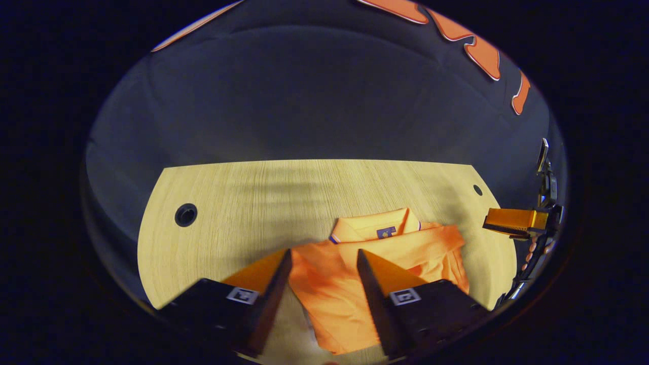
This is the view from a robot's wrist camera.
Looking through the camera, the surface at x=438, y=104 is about 239 mm away.
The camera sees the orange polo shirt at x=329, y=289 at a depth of 195 mm.
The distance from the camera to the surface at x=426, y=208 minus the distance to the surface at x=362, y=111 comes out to 75 mm.
